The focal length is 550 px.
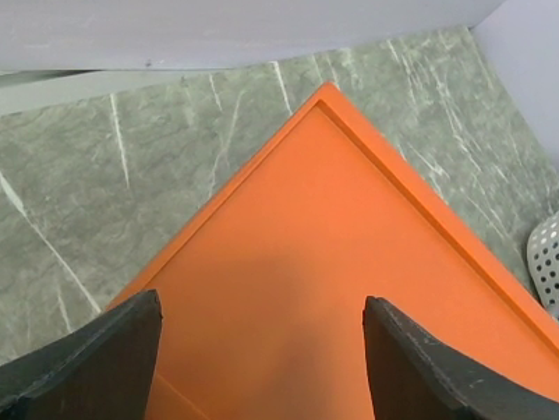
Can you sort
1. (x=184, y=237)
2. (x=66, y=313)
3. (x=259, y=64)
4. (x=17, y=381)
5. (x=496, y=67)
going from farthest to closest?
(x=496, y=67), (x=259, y=64), (x=66, y=313), (x=184, y=237), (x=17, y=381)

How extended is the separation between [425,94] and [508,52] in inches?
7.58

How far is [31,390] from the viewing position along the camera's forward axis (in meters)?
0.08

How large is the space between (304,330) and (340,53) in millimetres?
377

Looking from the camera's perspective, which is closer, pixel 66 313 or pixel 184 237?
pixel 184 237

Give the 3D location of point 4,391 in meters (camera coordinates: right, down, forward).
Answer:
(-0.040, 0.027, 0.079)

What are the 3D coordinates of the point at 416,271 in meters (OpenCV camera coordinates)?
(0.057, 0.026, 0.225)

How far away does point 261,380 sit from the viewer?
0.17 metres

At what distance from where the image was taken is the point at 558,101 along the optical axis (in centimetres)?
65.0

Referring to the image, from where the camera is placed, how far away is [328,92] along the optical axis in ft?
0.78

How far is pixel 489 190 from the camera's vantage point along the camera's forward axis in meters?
0.55

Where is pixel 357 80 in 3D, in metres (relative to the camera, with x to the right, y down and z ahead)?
(0.071, -0.118, 0.505)

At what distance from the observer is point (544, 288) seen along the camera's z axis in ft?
1.65

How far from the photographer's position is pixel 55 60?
0.36m

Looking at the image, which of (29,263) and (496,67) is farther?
(496,67)

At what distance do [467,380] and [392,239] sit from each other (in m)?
0.14

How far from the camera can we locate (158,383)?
0.492 feet

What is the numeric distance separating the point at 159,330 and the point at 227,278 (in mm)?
33

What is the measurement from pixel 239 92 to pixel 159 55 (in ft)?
0.21

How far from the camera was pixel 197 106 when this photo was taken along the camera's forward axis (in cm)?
39.2

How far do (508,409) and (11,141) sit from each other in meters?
0.31

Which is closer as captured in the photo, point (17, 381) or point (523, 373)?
point (17, 381)

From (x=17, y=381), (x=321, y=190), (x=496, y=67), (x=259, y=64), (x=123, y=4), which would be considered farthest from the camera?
(x=496, y=67)
